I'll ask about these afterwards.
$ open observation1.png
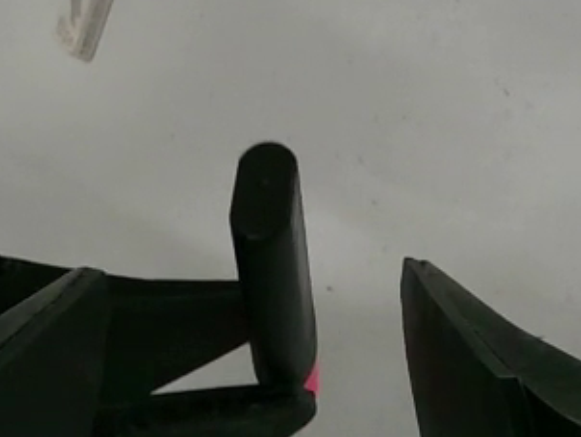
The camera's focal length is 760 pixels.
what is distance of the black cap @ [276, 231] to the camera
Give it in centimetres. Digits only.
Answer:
14.5
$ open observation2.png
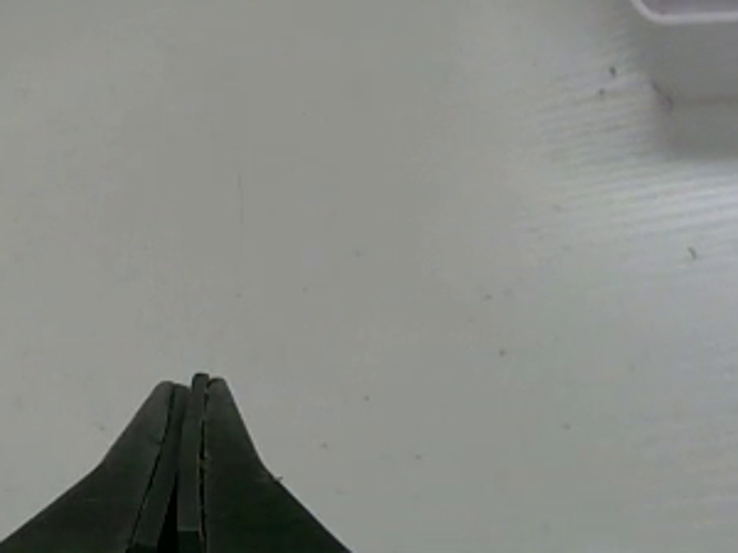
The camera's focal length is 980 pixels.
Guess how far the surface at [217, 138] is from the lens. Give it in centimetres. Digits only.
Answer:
34.2
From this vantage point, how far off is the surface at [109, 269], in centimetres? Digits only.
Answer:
35.2
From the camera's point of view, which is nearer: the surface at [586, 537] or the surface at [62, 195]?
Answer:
surface at [586, 537]
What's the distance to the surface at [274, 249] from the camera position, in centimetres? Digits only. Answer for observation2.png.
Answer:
33.1
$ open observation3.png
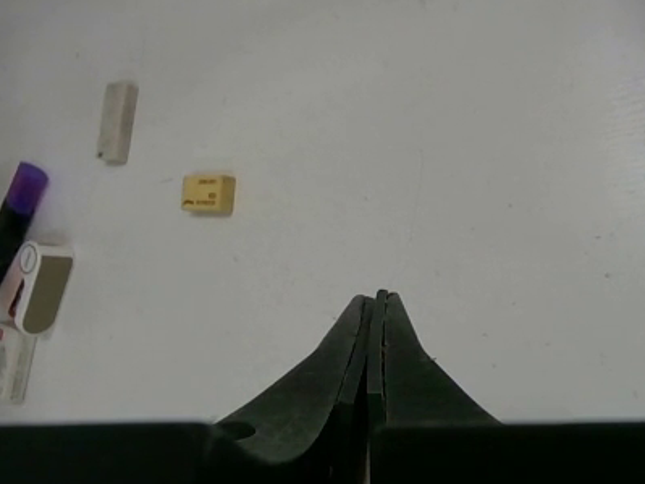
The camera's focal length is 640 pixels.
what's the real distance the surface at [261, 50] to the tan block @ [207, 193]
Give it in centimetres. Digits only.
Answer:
9.4
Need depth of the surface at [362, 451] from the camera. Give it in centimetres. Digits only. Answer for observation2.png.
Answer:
31.4
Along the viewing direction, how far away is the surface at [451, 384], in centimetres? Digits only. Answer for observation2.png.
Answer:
30.7
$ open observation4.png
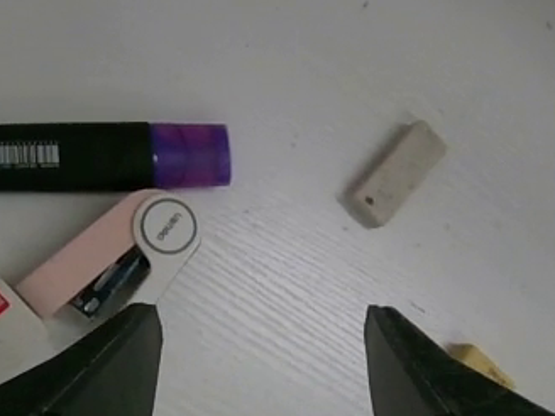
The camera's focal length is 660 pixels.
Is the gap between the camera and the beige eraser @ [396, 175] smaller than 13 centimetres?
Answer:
Nope
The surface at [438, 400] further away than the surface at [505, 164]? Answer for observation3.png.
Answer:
Nope
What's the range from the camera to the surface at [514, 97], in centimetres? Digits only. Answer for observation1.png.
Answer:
28.8
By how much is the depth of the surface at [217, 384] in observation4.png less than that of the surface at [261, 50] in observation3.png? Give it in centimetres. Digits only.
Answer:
13.1
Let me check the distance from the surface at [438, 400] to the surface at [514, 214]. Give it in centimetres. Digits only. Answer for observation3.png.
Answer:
23.1
